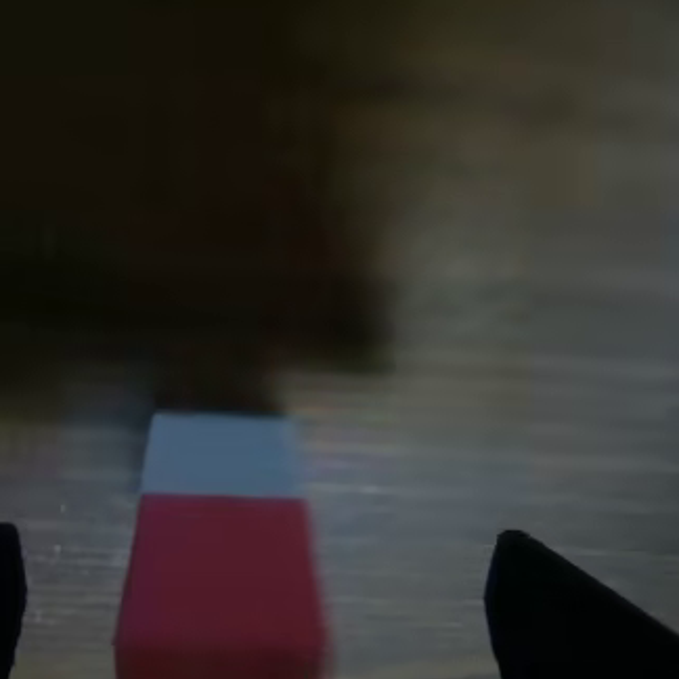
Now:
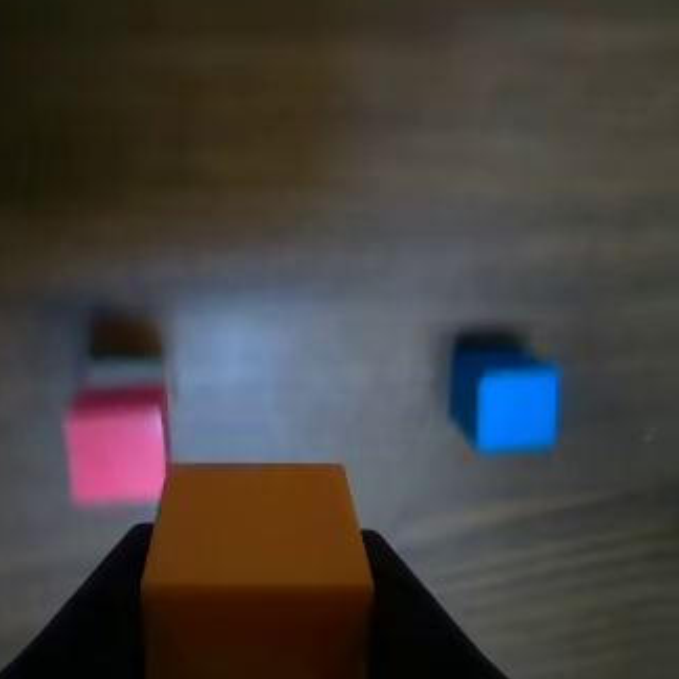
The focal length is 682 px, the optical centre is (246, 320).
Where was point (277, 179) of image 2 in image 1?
[552, 119]
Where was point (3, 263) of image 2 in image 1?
[2, 224]
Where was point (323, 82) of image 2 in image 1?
out of view
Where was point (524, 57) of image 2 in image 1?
out of view
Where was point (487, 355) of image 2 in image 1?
out of view
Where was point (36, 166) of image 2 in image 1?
[80, 39]
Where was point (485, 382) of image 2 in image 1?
out of view
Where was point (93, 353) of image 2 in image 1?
[161, 398]
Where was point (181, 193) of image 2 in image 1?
[361, 127]
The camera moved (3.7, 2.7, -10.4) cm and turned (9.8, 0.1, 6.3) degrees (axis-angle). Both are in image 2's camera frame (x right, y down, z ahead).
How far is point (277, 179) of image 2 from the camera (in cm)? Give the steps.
Match in image 1: (552, 119)
Lens distortion: small
Without the rotation = (552, 119) rotated by (-9.8, -0.1, -6.3) degrees = (522, 210)
Parallax in x = 522 - 277 = 245 px
Pixels from centre = 522 - 246 = 276 px
Depth = (focal length × move right - pixels from centre × move ahead) / parallax = (682 × 3.7 - 276 × (-10.4)) / 245 = (2523.4 - (-2870.4)) / 245 = 5393.8 / 245 = 22.0 cm
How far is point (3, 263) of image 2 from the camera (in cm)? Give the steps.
Match in image 1: (2, 224)
Lens distortion: small
Without the rotation = (2, 224) rotated by (-9.8, -0.1, -6.3) degrees = (-1, 368)
Parallax in y = 368 - 263 = 105 px
Pixels from centre = 368 - 320 = 48 px
Depth = (focal length × move down - pixels from centre × move ahead) / parallax = (682 × 2.7 - 48 × (-10.4)) / 105 = (1841.4 - (-499.2)) / 105 = 2340.6 / 105 = 22.3 cm
